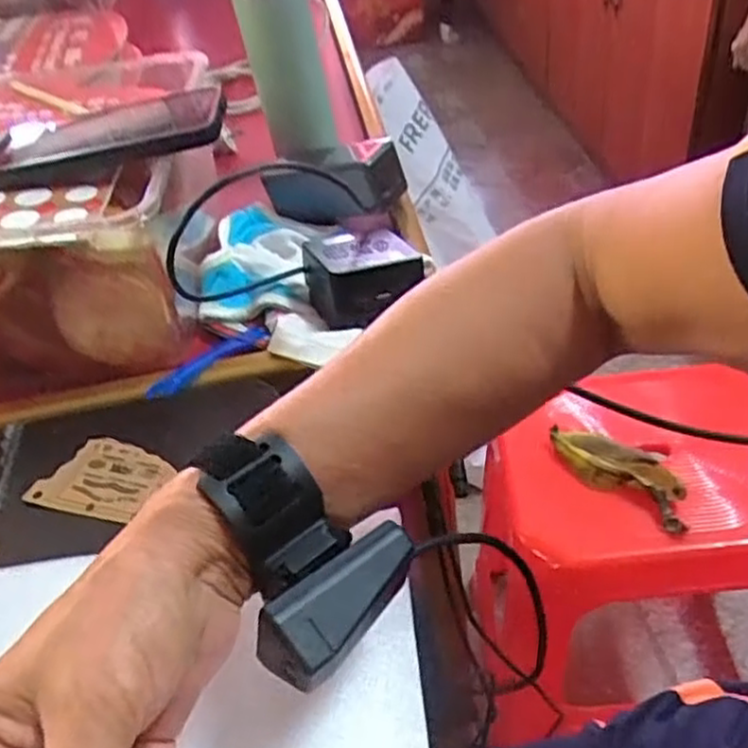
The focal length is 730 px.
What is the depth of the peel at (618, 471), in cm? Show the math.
Endpoints: (551, 443), (685, 524)
True span ≈ 15.8 cm
Span in pixels = √((685 − 551)² + (524 − 443)²) = 157 px
Distance from the camera = focal length × true span / span in pixels = 730 × 15.8 / 157 = 73.5 cm
